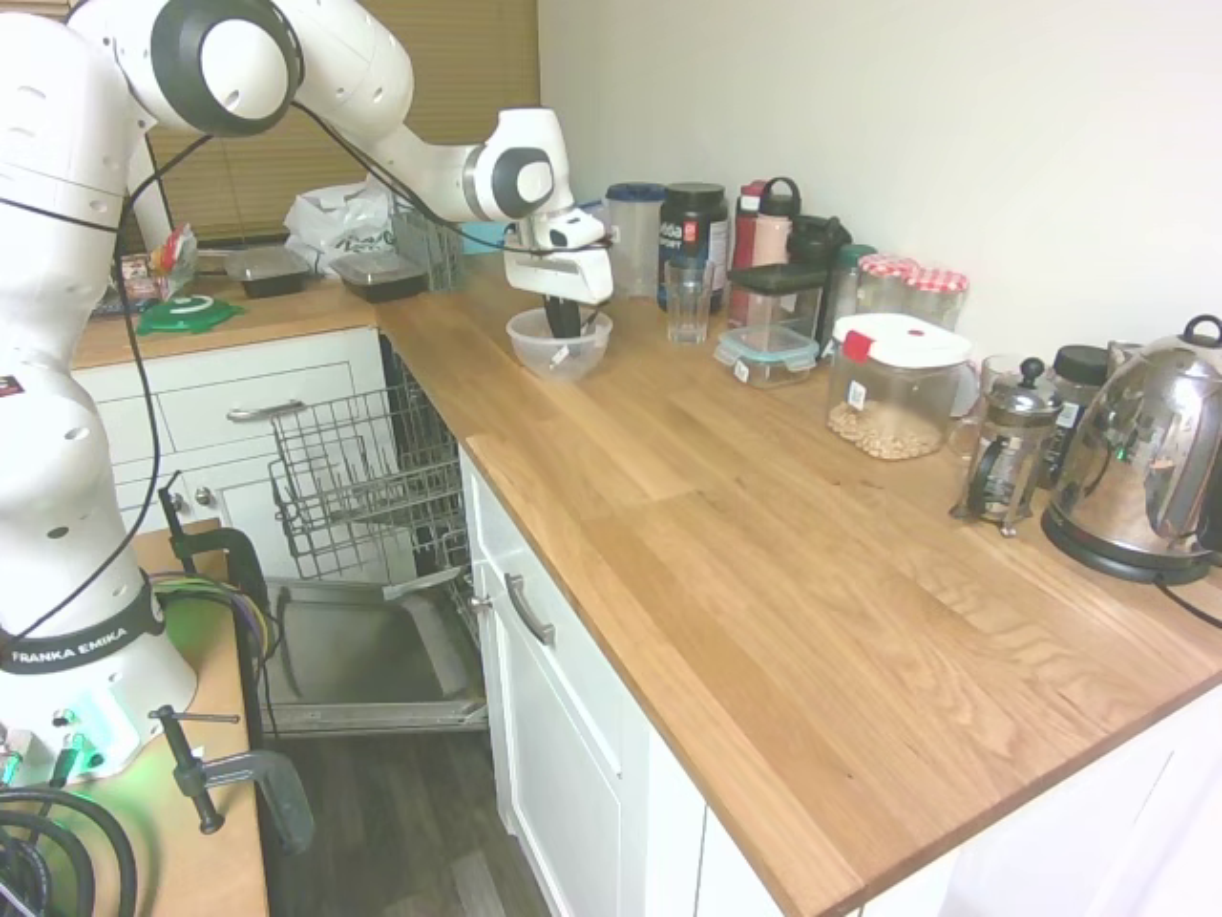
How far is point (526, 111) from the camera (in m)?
0.940
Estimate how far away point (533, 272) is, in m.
1.095
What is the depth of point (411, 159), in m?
0.917
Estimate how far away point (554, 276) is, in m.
1.065
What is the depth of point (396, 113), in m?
0.749
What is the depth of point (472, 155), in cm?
91.3
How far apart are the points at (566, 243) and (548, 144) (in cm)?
12.6
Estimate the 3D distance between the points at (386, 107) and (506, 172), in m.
0.189
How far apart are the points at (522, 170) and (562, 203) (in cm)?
10.7
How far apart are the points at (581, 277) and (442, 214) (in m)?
0.201
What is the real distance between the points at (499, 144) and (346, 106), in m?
0.232
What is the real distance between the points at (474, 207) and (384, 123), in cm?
19.2
